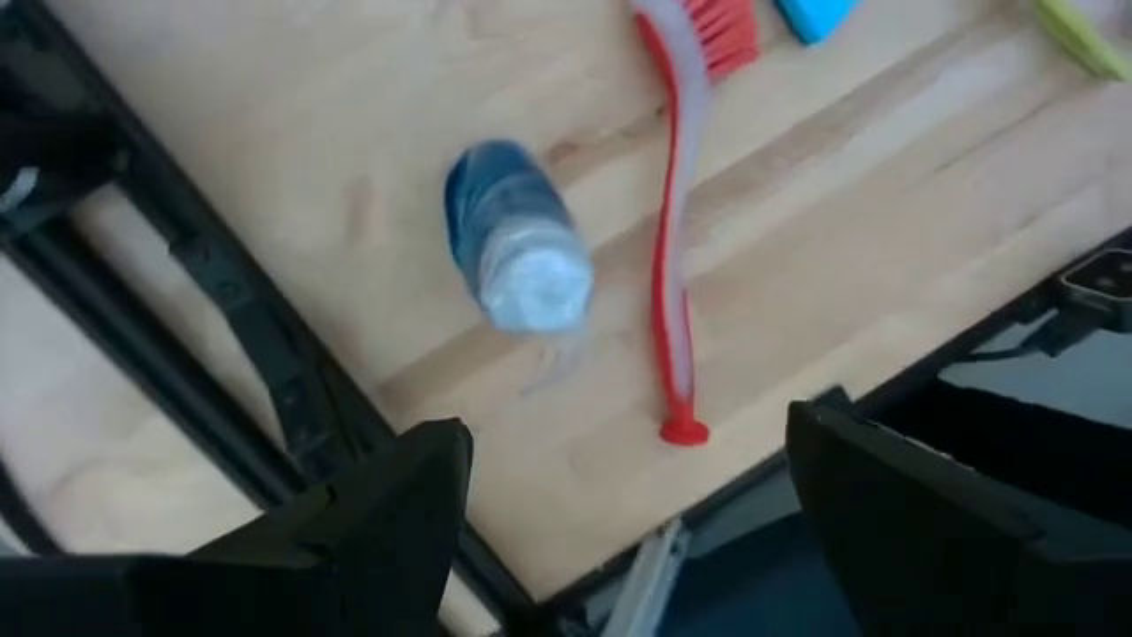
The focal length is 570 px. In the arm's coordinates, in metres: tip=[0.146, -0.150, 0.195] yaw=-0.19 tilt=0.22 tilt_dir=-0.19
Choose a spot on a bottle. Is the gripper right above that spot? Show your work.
Bottle: pixel (520, 253)
Where the gripper would land: (503, 231)
Error right in the image ≈ -0.012 m, after correcting for the viewing angle (in raw pixels, the point is right of the landing spot)
Error up in the image ≈ 0.023 m, after correcting for the viewing angle (in raw pixels, the point is below the landing spot)
Image right, in the arm's axes = (cos(yaw), sin(yaw)) = (cos(-0.19), sin(-0.19)) = (0.982, -0.189)
Image up, in the arm's axes = (-sin(yaw), cos(yaw)) = (0.189, 0.982)
Move = error right × image right + error up × image up = -0.012 × (0.982, -0.189) + 0.023 × (0.189, 0.982) = (-0.007, 0.025) m
Goal = tip + move = (0.146, -0.150) + (-0.007, 0.025) = (0.139, -0.125) m
Length of the move = √((-0.007)² + 0.025²) = 0.026 m
Lined up (within 0.02 m)? 0.026 ≥ 0.02, so no
